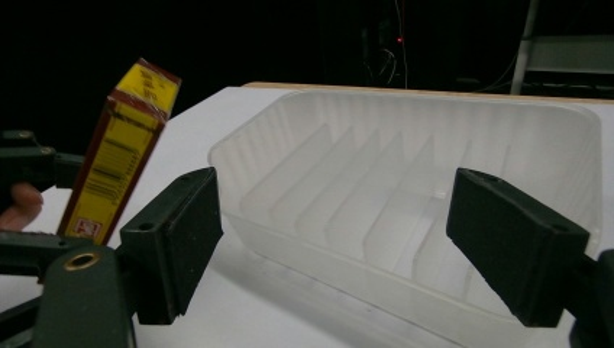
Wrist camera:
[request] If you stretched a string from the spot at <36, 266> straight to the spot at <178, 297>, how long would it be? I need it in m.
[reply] 0.126 metres
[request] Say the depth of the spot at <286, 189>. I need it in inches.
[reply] 10.4 inches
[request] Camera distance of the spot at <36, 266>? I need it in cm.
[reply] 14.8 centimetres
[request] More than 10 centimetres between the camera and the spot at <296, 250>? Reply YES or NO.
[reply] YES
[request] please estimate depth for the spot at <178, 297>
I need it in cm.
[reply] 7.0 centimetres
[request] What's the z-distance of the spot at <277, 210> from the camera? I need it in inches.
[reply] 8.8 inches
